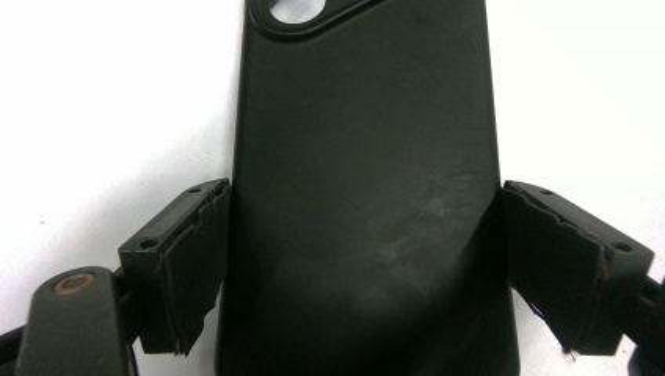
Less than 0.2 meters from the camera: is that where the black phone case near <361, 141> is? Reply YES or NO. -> YES.
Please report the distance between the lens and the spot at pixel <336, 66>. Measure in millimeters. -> Around 91 millimeters.
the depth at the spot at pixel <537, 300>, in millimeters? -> Roughly 75 millimeters.
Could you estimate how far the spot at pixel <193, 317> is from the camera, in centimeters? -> The camera is 7.1 centimeters from the spot at pixel <193, 317>.
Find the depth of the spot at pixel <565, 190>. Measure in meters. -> About 0.104 meters.
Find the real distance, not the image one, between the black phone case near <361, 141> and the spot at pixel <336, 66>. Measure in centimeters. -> Best guess: 2.2 centimeters.
